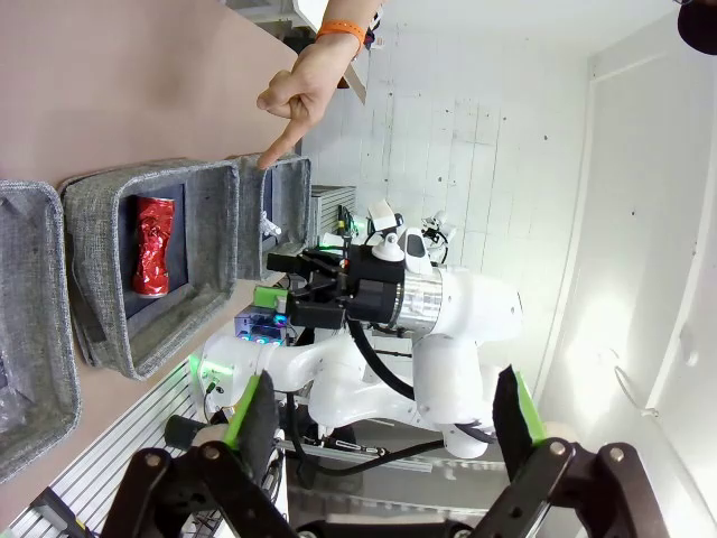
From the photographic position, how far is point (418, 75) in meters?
3.21

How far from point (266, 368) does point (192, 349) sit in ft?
0.97

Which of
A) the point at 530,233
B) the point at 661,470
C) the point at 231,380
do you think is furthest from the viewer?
the point at 530,233

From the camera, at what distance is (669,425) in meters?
1.58

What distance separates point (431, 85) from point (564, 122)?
3.909 ft

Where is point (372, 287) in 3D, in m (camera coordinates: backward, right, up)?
(-0.466, 0.009, -0.014)

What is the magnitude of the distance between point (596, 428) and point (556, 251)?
1604 millimetres

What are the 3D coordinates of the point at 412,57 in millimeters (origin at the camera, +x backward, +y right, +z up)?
(-3171, 419, 1887)

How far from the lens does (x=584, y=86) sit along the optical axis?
289.2cm

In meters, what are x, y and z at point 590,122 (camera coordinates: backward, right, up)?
(-2.876, 1.898, 1.278)

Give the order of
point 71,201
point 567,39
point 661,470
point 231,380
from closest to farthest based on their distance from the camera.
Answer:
1. point 71,201
2. point 231,380
3. point 661,470
4. point 567,39

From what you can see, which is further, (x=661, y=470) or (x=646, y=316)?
(x=646, y=316)

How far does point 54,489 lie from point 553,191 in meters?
3.67

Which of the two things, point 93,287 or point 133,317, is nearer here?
point 93,287

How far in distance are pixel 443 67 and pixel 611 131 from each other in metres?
1.50

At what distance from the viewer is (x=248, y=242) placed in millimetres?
700

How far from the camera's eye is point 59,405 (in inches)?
11.55

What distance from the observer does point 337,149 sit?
353.8cm

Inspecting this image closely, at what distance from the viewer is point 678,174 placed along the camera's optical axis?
1.65m

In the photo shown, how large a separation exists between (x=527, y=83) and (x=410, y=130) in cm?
111.4

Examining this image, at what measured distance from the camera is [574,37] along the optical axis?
240.4 centimetres

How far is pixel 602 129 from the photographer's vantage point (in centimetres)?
265.6

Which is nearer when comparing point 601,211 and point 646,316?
point 646,316
